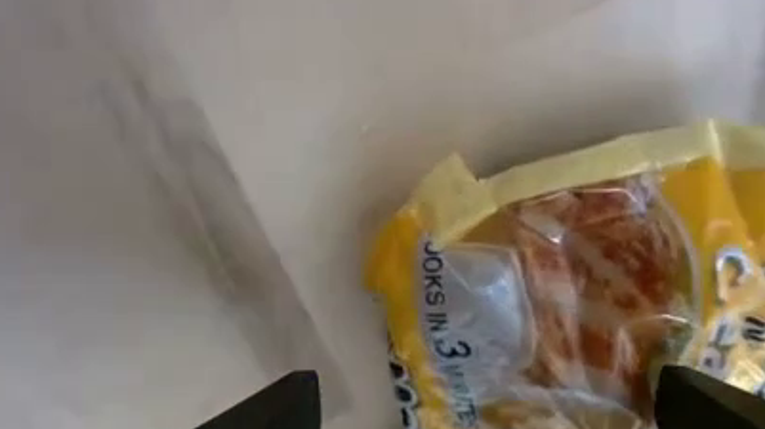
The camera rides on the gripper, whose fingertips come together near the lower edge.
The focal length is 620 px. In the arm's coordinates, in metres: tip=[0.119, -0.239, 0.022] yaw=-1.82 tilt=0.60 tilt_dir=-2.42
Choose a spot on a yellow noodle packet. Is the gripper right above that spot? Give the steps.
Yellow noodle packet: pixel (603, 397)
Spot straight below the gripper: (503, 401)
Error right in the picture ≈ 0.017 m
Error up in the picture ≈ -0.001 m
Picture right, in the arm's axes = (cos(yaw), sin(yaw)) = (cos(-1.82), sin(-1.82)) = (-0.247, -0.969)
Picture up, in the arm's axes = (-sin(yaw), cos(yaw)) = (0.969, -0.247)
Move = error right × picture right + error up × picture up = 0.017 × (-0.247, -0.969) + (-0.001) × (0.969, -0.247) = (-0.005, -0.016) m
New position = tip + move = (0.119, -0.239) + (-0.005, -0.016) = (0.114, -0.255) m
Length of the move = √((-0.005)² + (-0.016)²) = 0.017 m
Lined up (within 0.02 m)? 0.017 < 0.02, so yes
